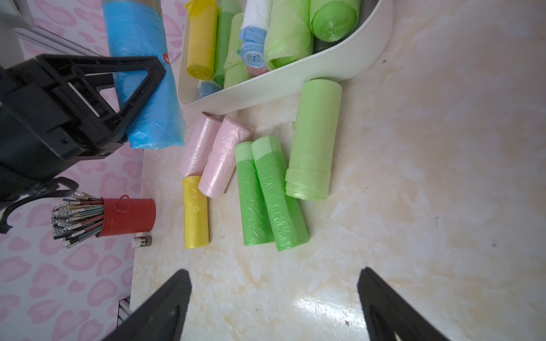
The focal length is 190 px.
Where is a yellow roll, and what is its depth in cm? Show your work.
Pixel: (196, 204)
Edge pixels: (184, 212), (207, 211)
Size in pixels = √((207 − 184)² + (212 − 211)²) = 23 px
Physical size ≈ 4.4 cm
Distance from the camera = focal length × physical size / size in pixels = 190 × 4.4 / 23 = 36.3 cm
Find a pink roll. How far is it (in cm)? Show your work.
Pixel: (234, 134)
Edge pixels: (205, 195), (239, 124)
Size in pixels = √((239 − 205)² + (195 − 124)²) = 79 px
Physical size ≈ 13.2 cm
Distance from the camera = focal length × physical size / size in pixels = 190 × 13.2 / 79 = 31.7 cm
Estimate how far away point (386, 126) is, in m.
0.218
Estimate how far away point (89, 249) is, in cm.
59.3
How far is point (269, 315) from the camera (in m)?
0.284
